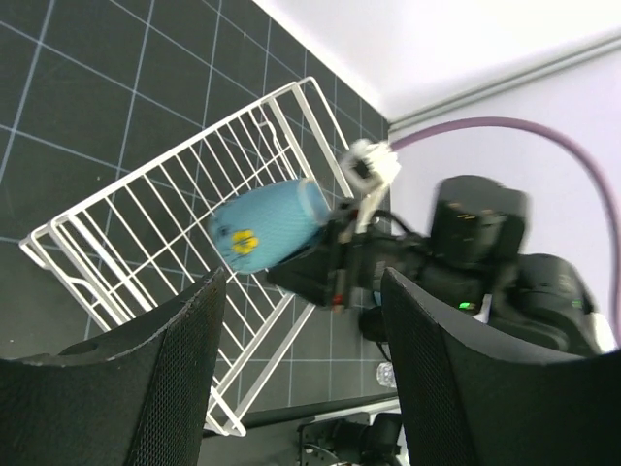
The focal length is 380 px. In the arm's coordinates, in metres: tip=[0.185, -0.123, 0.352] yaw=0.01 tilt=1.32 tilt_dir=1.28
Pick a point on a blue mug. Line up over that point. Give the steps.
Blue mug: at (257, 228)
Spot straight below the gripper: (31, 323)
Gap right in the picture ≈ 0.114 m
Gap up in the picture ≈ 0.083 m
Picture right, in the arm's axes = (cos(yaw), sin(yaw)) = (cos(0.01), sin(0.01)) = (1.000, 0.010)
Picture up, in the arm's axes = (-sin(yaw), cos(yaw)) = (-0.010, 1.000)
Move = gap right · picture right + gap up · picture up = 0.114 · (1.000, 0.010) + 0.083 · (-0.010, 1.000) = (0.113, 0.084) m
Goal = tip + move = (0.185, -0.123) + (0.113, 0.084) = (0.298, -0.039) m
Length of the move = √(0.113² + 0.084²) = 0.141 m
Lined up before the move (within 0.02 m)? 0.141 ≥ 0.02, so no
